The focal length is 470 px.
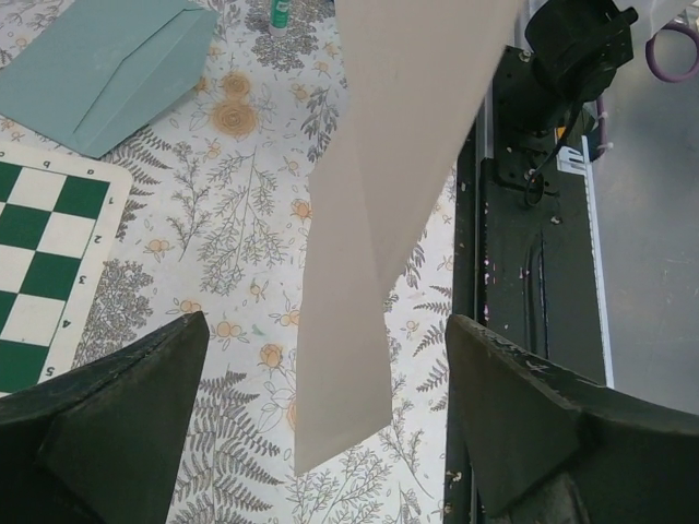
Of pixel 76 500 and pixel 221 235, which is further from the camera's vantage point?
pixel 221 235

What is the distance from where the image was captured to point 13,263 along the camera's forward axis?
36.0 centimetres

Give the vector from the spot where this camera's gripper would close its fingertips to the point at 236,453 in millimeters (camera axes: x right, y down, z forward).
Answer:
(-76, 124, 199)

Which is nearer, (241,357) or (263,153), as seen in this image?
(241,357)

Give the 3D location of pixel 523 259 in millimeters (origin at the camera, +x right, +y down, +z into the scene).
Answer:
(172, -3, 472)

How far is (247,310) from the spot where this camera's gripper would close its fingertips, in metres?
0.255

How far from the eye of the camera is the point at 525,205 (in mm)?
496

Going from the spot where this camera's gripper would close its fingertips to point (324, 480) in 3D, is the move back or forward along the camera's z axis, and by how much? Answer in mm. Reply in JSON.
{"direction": "forward", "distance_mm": 206}

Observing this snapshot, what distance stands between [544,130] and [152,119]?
40.7 cm

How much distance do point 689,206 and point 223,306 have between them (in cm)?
53.1

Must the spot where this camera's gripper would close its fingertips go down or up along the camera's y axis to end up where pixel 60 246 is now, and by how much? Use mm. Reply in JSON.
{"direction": "up", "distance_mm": 33}

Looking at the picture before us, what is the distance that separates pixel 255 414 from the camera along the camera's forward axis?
361mm

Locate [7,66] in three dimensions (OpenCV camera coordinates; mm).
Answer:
(-322, -184, 424)

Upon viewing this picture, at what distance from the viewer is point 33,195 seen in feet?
1.258

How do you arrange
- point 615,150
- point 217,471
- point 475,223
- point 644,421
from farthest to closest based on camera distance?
1. point 615,150
2. point 475,223
3. point 217,471
4. point 644,421

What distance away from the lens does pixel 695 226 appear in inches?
21.32

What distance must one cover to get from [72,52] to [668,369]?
2.149 feet

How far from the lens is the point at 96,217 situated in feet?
1.276

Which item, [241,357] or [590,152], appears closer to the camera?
[241,357]

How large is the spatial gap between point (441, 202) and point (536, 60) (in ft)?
0.565

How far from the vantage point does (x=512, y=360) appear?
101 mm

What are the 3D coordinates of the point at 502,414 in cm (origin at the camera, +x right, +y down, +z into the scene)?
(3.1, 3.1, 9.7)

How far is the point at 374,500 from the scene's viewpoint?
1.174ft

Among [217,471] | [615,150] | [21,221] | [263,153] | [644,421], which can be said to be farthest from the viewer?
[615,150]

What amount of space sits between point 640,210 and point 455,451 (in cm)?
34.8

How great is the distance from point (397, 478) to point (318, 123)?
1.111 feet

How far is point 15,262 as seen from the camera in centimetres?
36.0
